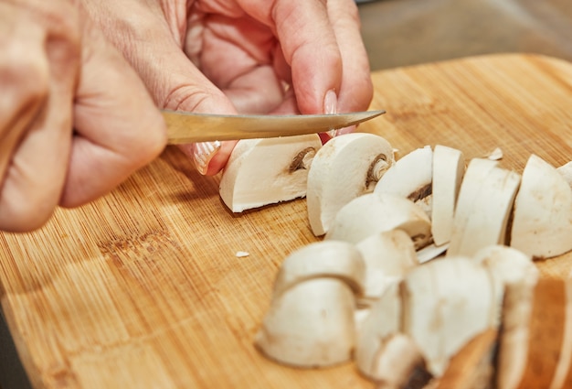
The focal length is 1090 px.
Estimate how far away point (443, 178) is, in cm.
44.8
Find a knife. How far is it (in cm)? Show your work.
Location: (253, 124)
Edges: (167, 128), (385, 112)
Span in the image = sqrt((385 - 167)^2 + (128 - 112)^2) = 219 px
True span: about 9.0 cm
Distance = focal length * true span / span in the image = 1090 * 9.0 / 219 = 44.8 cm
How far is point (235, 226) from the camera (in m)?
0.476
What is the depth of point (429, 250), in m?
0.451
